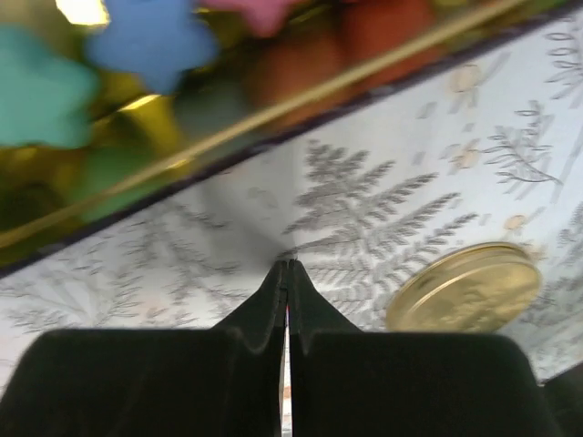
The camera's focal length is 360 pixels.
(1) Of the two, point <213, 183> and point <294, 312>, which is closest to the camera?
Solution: Point <294, 312>
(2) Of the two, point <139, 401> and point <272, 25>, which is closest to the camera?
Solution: Point <139, 401>
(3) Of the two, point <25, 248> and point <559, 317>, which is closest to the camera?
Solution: Point <25, 248>
